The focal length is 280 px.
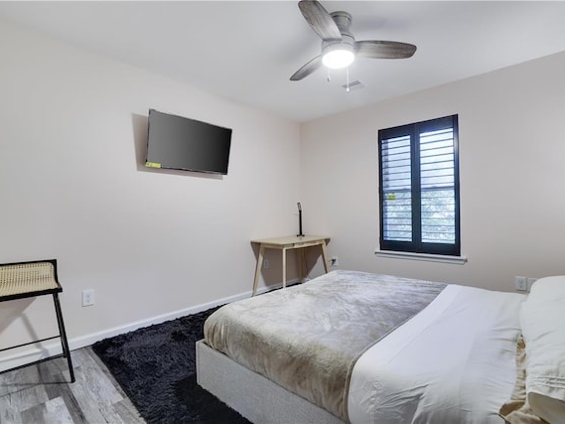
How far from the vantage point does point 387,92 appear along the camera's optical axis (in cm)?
314

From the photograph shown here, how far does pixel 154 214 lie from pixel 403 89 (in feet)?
9.46

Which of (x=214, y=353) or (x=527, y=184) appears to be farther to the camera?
(x=527, y=184)

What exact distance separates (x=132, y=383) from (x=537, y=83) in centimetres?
388

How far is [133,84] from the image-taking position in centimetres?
259

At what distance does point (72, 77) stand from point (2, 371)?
215 cm

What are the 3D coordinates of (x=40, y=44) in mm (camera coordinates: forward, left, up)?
(2141, 1781, 1236)

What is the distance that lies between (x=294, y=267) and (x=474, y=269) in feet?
7.24

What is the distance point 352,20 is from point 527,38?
4.62ft

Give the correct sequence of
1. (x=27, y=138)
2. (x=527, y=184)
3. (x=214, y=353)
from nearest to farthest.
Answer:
(x=214, y=353) → (x=27, y=138) → (x=527, y=184)

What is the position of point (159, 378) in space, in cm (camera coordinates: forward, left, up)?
(181, 77, -105)

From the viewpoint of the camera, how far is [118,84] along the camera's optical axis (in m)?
2.51

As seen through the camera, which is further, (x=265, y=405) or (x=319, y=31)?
(x=319, y=31)

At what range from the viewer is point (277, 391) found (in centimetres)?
125

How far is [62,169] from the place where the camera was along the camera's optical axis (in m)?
2.22

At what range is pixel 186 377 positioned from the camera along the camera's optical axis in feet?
5.95

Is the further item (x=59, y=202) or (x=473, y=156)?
(x=473, y=156)

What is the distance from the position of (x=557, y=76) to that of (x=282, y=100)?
8.33ft

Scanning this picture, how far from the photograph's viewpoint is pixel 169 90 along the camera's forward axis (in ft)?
9.22

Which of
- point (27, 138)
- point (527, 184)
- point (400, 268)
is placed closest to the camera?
point (27, 138)

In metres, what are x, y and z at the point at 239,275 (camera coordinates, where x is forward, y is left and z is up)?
(3.43, 0.51, -0.76)

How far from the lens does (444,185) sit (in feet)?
9.67

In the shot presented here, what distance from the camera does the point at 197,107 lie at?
3022mm
